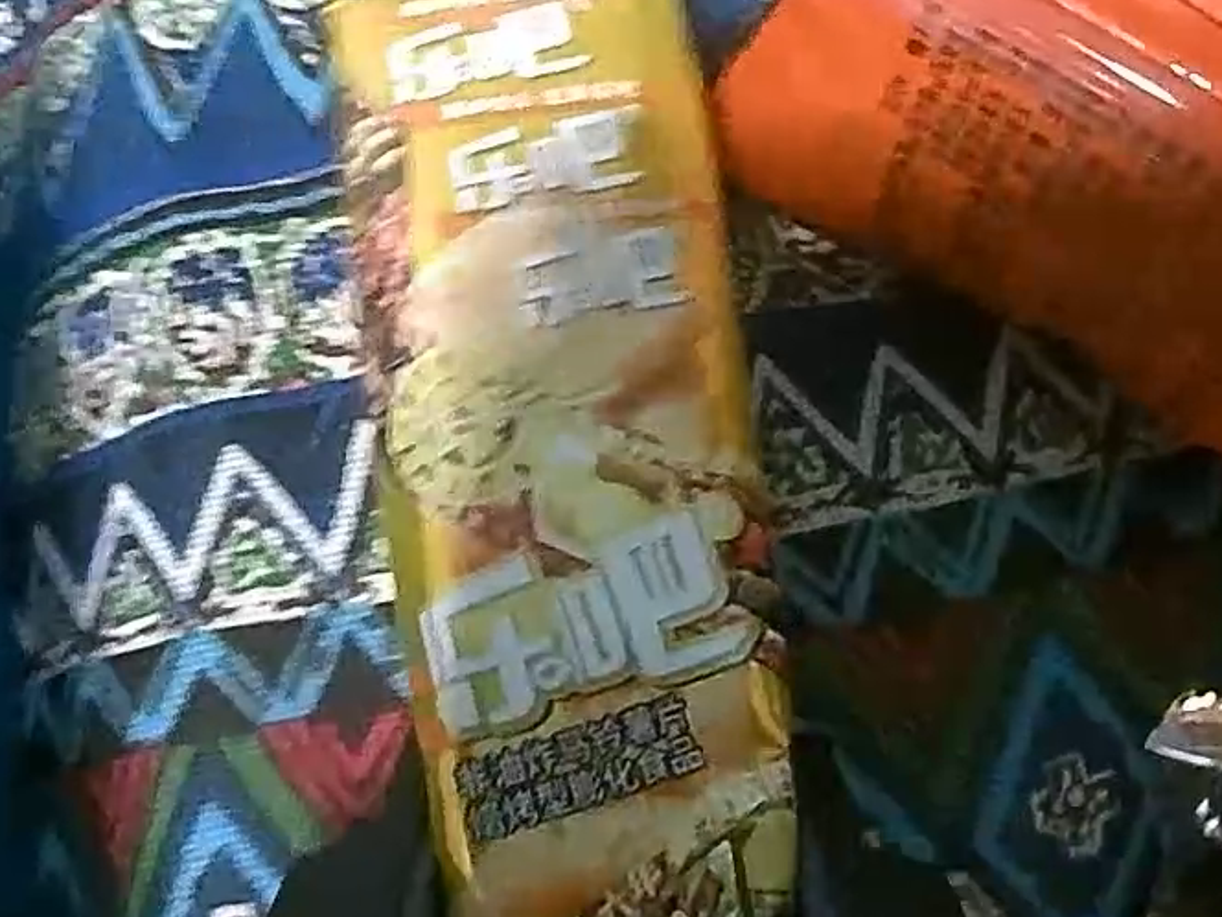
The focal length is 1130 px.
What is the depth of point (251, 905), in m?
0.124
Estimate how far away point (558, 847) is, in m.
0.098
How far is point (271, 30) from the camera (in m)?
0.158
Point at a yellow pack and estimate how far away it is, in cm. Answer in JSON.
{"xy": [547, 312], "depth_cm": 11.2}
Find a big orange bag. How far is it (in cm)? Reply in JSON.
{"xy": [1090, 78], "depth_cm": 9.8}
